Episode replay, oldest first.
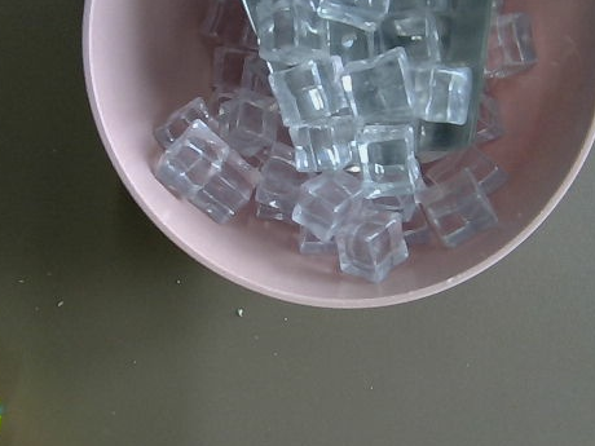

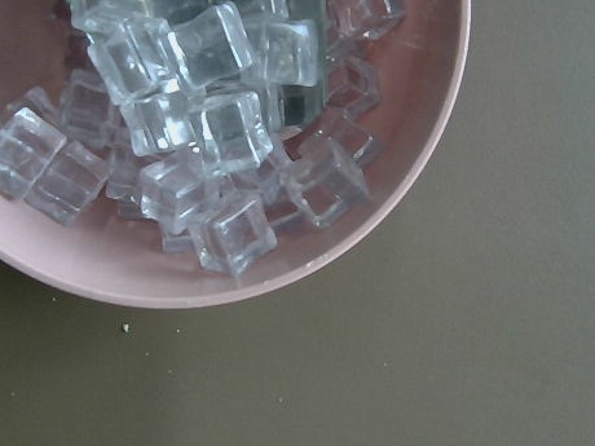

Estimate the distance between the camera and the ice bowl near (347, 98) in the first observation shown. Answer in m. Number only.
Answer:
0.237
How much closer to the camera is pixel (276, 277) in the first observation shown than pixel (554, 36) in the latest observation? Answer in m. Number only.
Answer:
0.054
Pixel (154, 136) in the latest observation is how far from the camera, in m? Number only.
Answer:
0.209
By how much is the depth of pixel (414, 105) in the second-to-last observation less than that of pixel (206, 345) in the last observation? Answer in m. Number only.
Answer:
0.065
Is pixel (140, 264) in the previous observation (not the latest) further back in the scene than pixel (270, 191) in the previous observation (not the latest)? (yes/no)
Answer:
yes
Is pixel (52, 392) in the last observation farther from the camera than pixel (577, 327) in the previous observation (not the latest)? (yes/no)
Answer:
no
